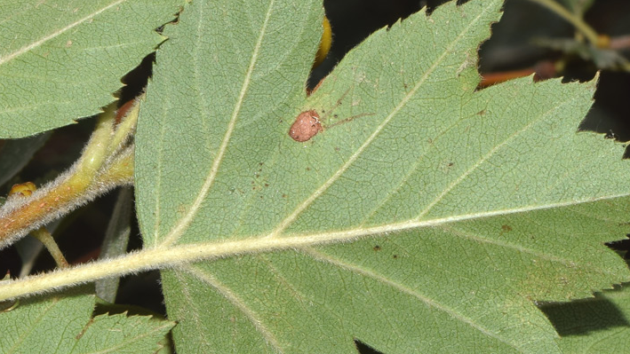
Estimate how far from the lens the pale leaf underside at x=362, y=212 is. About 14.3 cm.
